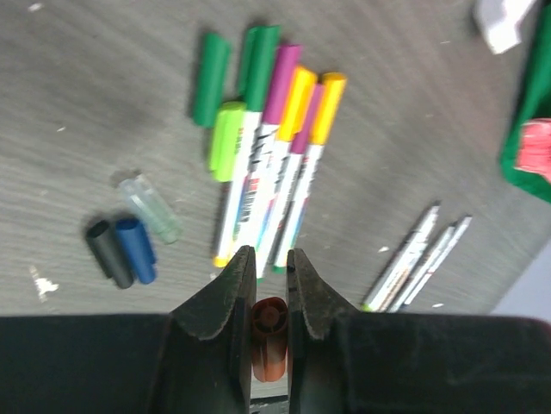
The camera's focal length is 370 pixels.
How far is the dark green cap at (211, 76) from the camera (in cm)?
16.7
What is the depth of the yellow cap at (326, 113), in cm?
21.3
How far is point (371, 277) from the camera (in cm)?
37.2
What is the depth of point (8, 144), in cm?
14.7
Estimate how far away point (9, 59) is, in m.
0.13
